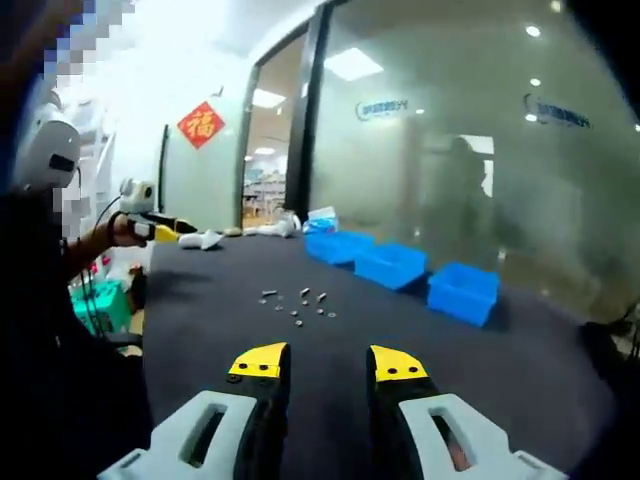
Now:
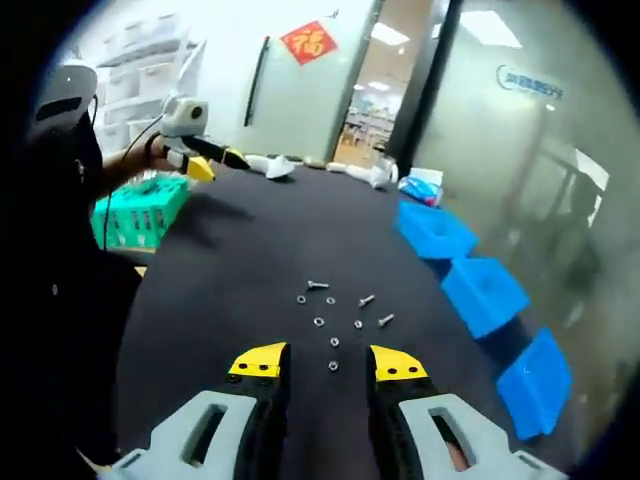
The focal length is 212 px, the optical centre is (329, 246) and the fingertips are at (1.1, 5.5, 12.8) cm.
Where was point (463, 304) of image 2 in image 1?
[374, 274]
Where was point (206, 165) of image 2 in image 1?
[170, 230]
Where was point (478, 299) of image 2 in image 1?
[386, 265]
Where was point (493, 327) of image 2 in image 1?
[408, 280]
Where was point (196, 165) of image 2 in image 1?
[162, 231]
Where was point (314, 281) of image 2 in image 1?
[266, 290]
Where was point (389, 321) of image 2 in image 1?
[324, 297]
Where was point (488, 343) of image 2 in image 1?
[408, 290]
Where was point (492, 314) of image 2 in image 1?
[402, 272]
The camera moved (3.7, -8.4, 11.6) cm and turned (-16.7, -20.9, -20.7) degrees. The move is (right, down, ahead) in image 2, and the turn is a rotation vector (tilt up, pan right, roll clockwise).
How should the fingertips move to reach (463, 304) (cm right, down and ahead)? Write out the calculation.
In image 1: (374, 274)
Lens distortion: too large to triangulate
Depth by eye ≈ 25.2 cm
Right of the camera ≈ 19.1 cm
Down from the camera ≈ 8.3 cm
From the fingertips = (right, down, depth) - fingertips = (19.1, 8.3, 25.2) - (1.1, 5.5, 12.8) = (18.0, 2.8, 12.4) cm
Between the fingers? no
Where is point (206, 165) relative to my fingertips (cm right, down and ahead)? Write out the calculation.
In image 1: (170, 230)
Lens distortion: too large to triangulate
Depth by eye ≈ 23.1 cm
Right of the camera ≈ -16.3 cm
Down from the camera ≈ -10.7 cm
From the fingertips = (right, down, depth) - fingertips = (-16.3, -10.7, 23.1) - (1.1, 5.5, 12.8) = (-17.4, -16.2, 10.3) cm
Between the fingers? no
